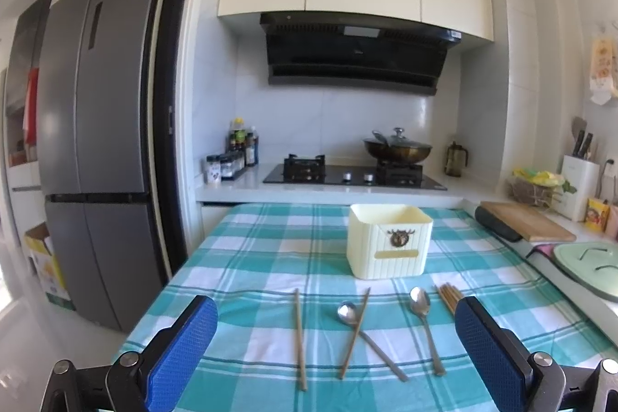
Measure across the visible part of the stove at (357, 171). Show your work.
Actual size: about 69.6 cm
Edge pixels: (274, 168), (424, 174)
Size in pixels = sqrt((424 - 274)^2 + (174 - 168)^2) = 150 px
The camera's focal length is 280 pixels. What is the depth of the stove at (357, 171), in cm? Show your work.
Distance from the camera = focal length * actual size / size in pixels = 280 * 69.6 / 150 = 129.9 cm
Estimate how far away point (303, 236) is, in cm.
76.2
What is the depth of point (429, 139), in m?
1.505
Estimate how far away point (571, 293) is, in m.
0.438
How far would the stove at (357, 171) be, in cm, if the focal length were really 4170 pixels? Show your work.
Distance from the camera = focal length * actual size / size in pixels = 4170 * 69.6 / 150 = 1934.9 cm
